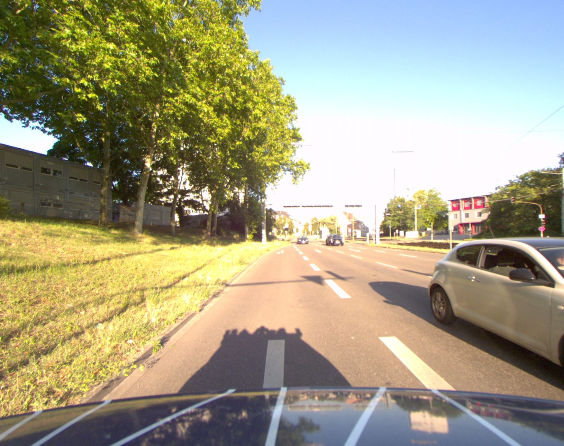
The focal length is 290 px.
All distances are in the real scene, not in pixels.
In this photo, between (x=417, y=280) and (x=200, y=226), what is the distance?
1635 inches

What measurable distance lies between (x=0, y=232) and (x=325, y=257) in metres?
16.9

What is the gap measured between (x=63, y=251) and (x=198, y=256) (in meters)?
8.43

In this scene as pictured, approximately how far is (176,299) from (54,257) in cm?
515

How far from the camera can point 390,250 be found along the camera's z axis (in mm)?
27618

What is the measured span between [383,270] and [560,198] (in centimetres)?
5156

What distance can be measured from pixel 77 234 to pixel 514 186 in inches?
2492

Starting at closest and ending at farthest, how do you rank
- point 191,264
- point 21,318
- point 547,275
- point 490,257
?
point 547,275 → point 490,257 → point 21,318 → point 191,264

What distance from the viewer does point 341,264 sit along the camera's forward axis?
52.9 ft

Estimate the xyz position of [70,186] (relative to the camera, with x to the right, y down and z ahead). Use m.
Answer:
(-20.11, -3.42, 28.25)

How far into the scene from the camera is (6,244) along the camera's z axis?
9342 millimetres

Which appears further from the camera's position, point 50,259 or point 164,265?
point 164,265

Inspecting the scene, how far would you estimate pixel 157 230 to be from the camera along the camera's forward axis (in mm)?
35109

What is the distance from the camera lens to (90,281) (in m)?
8.09

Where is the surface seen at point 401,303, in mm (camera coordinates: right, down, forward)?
(2872, 1947, 6928)

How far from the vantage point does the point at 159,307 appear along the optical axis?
6244 millimetres

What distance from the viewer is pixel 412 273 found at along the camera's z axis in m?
12.0

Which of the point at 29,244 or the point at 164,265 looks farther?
the point at 164,265

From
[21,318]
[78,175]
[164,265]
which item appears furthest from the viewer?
[78,175]

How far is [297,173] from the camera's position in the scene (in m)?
40.1

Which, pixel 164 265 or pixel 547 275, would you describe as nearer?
pixel 547 275

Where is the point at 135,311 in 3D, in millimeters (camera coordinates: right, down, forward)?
(-3301, 1995, 6524)

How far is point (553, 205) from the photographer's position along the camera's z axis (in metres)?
46.6
